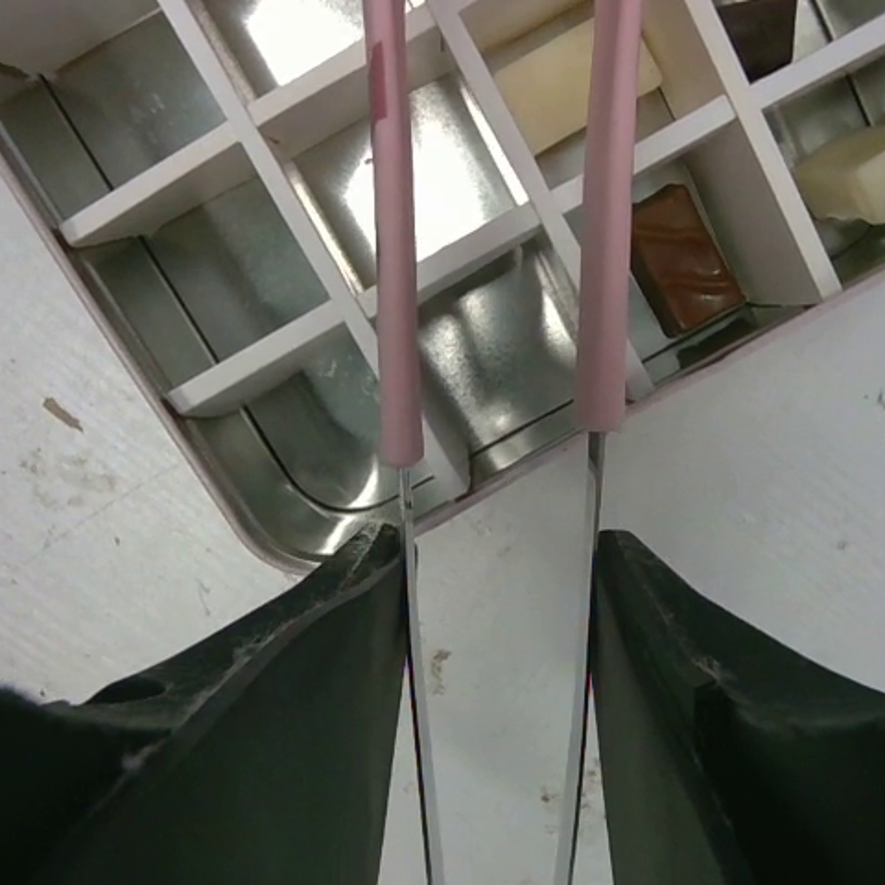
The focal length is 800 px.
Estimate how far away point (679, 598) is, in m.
0.10
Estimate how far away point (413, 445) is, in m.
0.13
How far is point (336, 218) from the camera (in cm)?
20.8
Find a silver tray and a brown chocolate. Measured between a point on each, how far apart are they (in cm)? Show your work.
Silver tray: at (168, 111), depth ≈ 20.2 cm
Brown chocolate: at (683, 275), depth ≈ 19.9 cm
Offset across the image ≈ 13.7 cm
Depth offset = 20.2 - 19.9 = 0.3 cm
Straight-line distance = √(offset across the image² + depth offset²) = √(13.7² + 0.3²) = 13.7 cm
